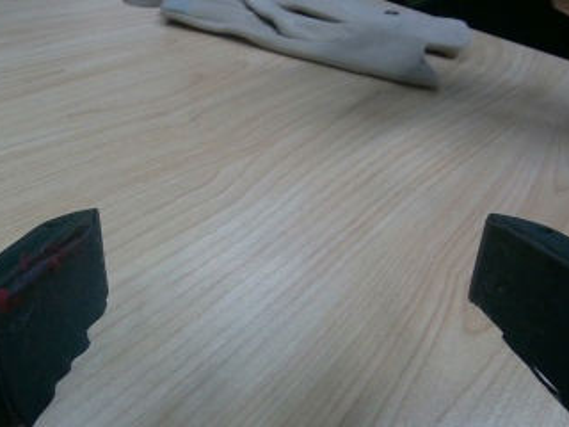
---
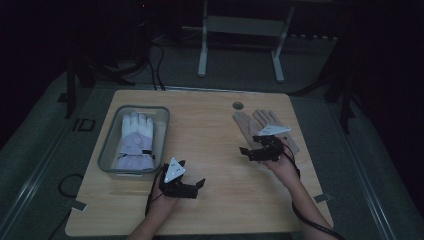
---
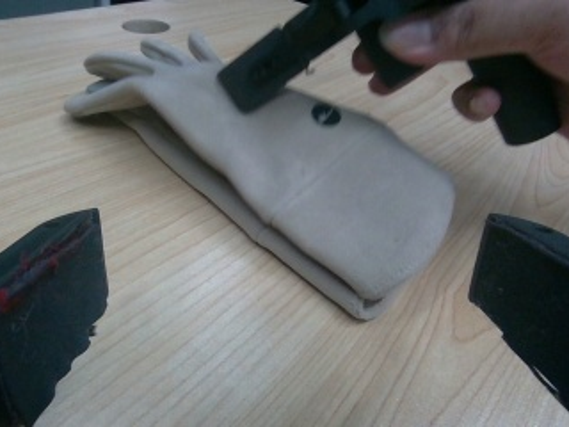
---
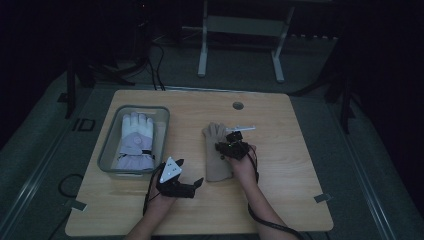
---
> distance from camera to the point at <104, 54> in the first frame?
Around 28.2 cm.
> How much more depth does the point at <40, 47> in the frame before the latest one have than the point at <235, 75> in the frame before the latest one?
Something like 14.2 cm.
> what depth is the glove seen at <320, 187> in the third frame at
Maybe 17.7 cm.
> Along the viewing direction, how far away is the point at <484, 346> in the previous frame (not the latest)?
The camera is 15.9 cm from the point at <484, 346> in the previous frame (not the latest).
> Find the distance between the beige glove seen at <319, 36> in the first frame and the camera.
Approximately 34.9 cm.
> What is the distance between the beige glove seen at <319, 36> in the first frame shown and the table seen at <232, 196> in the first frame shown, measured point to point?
23.0 cm
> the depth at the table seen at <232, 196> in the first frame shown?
18.6 cm or so.
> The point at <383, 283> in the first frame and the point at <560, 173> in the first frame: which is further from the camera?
The point at <560, 173> in the first frame is deeper.
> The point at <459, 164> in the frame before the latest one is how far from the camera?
Somewhere near 26.6 cm.
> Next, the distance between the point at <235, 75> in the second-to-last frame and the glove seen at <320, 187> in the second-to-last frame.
approx 6.8 cm
